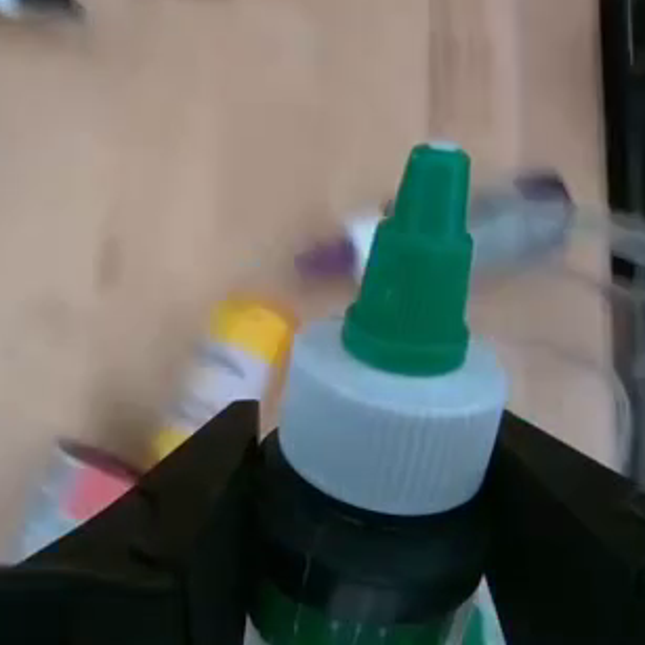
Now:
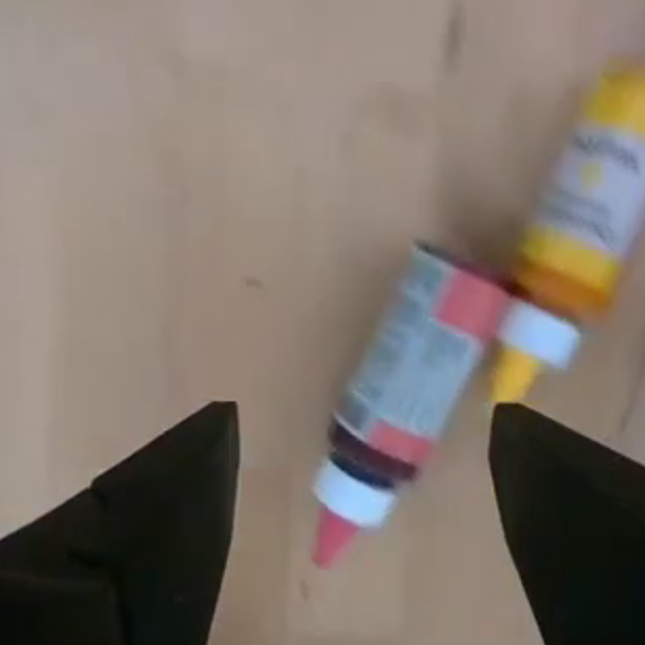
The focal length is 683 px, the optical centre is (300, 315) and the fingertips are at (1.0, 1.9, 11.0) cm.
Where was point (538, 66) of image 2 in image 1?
[182, 279]
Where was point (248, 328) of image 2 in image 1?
out of view
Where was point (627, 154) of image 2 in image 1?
[234, 365]
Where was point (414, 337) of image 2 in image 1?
[41, 529]
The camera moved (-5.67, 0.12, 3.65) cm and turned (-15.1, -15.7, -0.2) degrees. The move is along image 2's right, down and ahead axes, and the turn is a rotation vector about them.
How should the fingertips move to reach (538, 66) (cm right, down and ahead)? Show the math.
Same point in image 1: (182, 279)
Lens distortion: small
Corrected for the turn = (182, 279) rotated by (15.1, 15.7, 0.2) degrees = (371, 92)
Shift in x = 371 − 538 = -167 px
Pixels from centre = 371 − 300 = 71 px
Depth = (focal length × move right − pixels from centre × move ahead) ÷ shift = (683 × (-5.67) − 71 × 3.65) ÷ (-167) = (-3872.61 − 259.15) ÷ (-167) = -4131.76 ÷ (-167) = 24.7 cm
Right of the camera = (x − centre x) × depth ÷ focal length = (538 − 300) × 24.7 ÷ 683 = 8.6 cm
Down from the camera = (y − centre y) × depth ÷ focal length = (66 − 315) × 24.7 ÷ 683 = -9.0 cm
From the fingertips = (right, down, depth) − fingertips = (8.6, -9.0, 24.7) − (1.0, 1.9, 11.0) = (7.6, -10.9, 13.7) cm
Between the fingers? no
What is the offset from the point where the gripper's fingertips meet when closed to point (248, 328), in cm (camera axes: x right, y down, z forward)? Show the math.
Same point in image 1: out of view, so can't triangulate
Depth ≈ 25.8 cm
Right of the camera = (x − centre x) × depth ÷ focal length = (248 − 300) × 25.8 ÷ 683 = -2.0 cm
Down from the camera = (y − centre y) × depth ÷ focal length = (328 − 315) × 25.8 ÷ 683 = 0.5 cm
From the fingertips = (right, down, depth) − fingertips = (-2.0, 0.5, 25.8) − (1.0, 1.9, 11.0) = (-3.0, -1.4, 14.8) cm
Between the fingers? no
